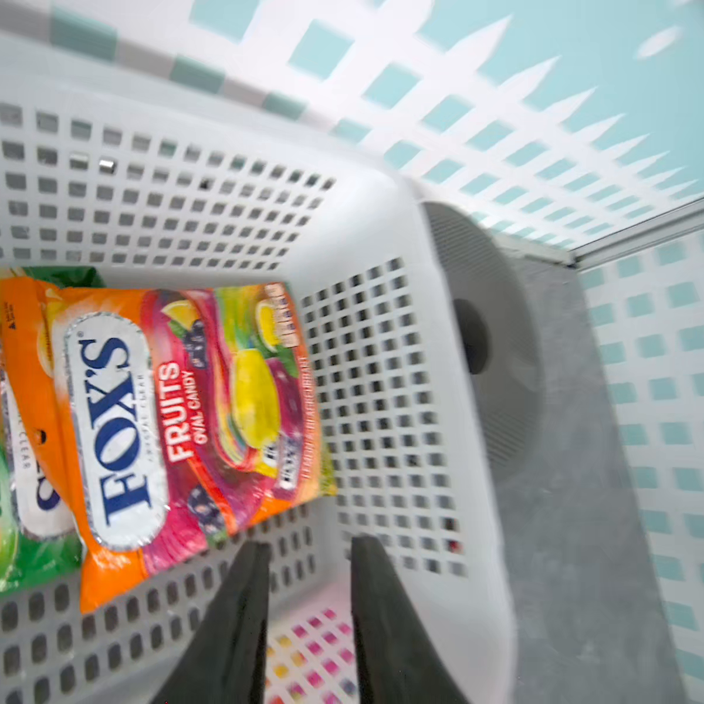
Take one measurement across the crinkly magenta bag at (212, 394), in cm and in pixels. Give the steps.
True size ≈ 15.2 cm
Endpoints: (34, 450), (309, 364)
Size in the image = √((309 - 34)² + (450 - 364)²) = 288 px
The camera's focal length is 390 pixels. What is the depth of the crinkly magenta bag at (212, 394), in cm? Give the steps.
Distance from the camera = focal length · true size / size in the image = 390 · 15.2 / 288 = 20.6 cm
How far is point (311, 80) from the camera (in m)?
0.258
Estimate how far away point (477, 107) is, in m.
0.307
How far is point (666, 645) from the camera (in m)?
0.496
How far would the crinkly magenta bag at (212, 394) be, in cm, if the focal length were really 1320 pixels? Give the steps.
Distance from the camera = focal length · true size / size in the image = 1320 · 15.2 / 288 = 69.7 cm
